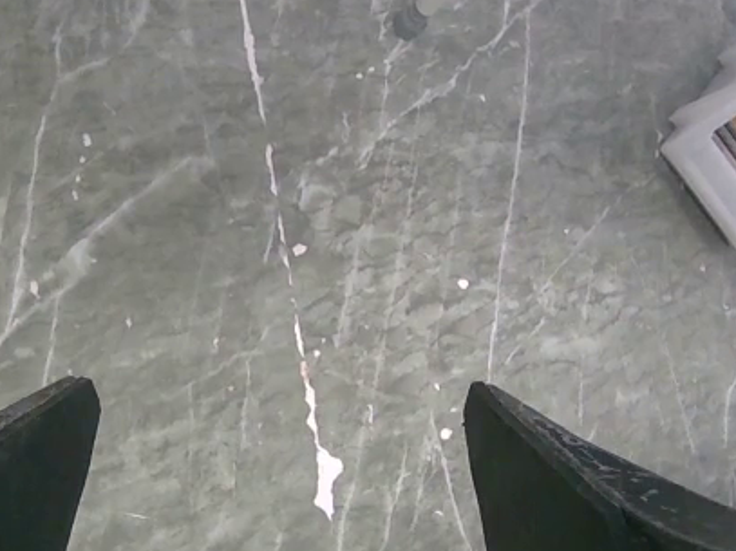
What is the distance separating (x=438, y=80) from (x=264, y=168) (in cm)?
14.3

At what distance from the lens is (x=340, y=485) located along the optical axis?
15.45 inches

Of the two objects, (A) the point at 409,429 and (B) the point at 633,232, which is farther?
(B) the point at 633,232

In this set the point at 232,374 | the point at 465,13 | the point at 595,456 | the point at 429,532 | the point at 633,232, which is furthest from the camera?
the point at 633,232

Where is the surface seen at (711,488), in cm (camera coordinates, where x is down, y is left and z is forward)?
(15.5, -24.8, 52.6)

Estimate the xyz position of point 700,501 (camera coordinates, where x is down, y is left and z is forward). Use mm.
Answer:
(27, -40, 86)

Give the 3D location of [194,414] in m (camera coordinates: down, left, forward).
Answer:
(0.073, 0.091, 0.362)

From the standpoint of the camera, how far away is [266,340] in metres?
0.388

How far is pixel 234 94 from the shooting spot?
40.7 centimetres

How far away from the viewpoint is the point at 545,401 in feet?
1.541

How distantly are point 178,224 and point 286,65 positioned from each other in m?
0.122

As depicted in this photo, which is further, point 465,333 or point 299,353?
point 465,333

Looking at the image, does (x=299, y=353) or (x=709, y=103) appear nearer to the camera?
(x=299, y=353)

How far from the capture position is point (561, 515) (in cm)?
9.5

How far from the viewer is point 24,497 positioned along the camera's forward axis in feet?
0.354

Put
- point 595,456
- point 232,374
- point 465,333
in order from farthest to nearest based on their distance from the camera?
point 465,333 > point 232,374 > point 595,456

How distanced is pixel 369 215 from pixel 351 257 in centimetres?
3.0

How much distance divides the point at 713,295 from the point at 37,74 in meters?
0.496

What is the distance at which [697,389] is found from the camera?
537 mm

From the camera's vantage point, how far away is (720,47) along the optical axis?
623 mm

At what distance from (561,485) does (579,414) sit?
1.342 ft

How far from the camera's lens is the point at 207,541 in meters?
0.353
